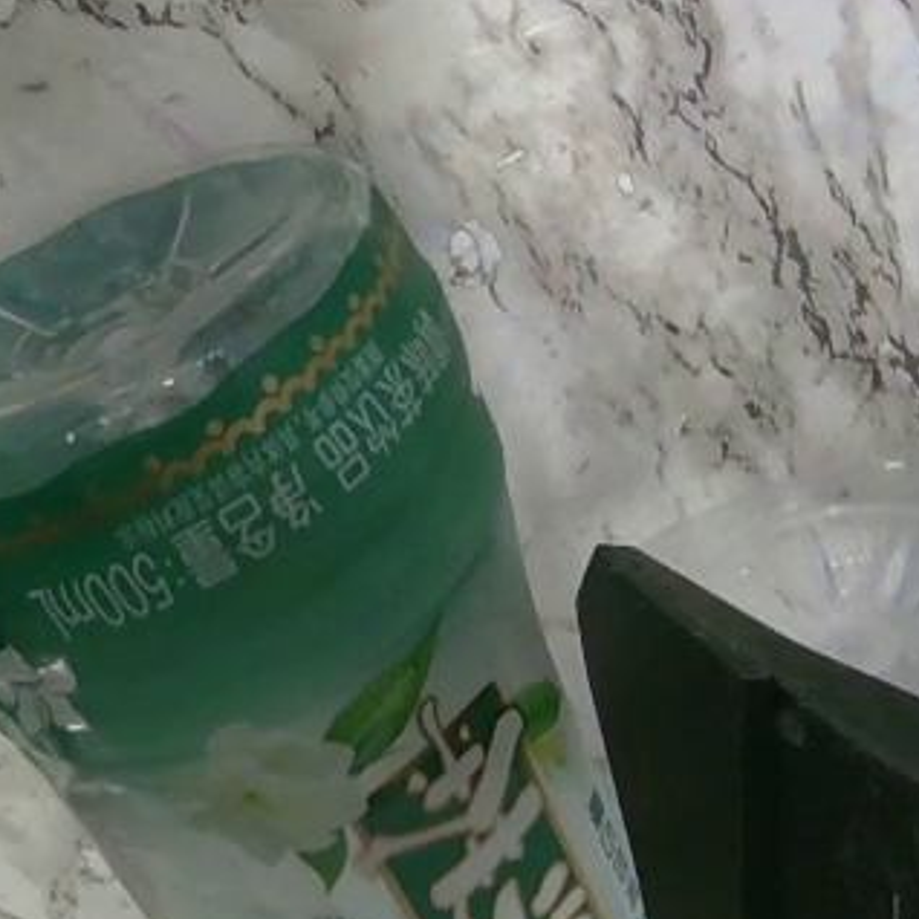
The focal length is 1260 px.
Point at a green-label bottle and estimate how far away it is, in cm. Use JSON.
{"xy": [177, 460], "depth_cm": 10.1}
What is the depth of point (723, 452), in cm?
18.3
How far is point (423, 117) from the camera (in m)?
0.156
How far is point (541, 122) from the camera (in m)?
0.158
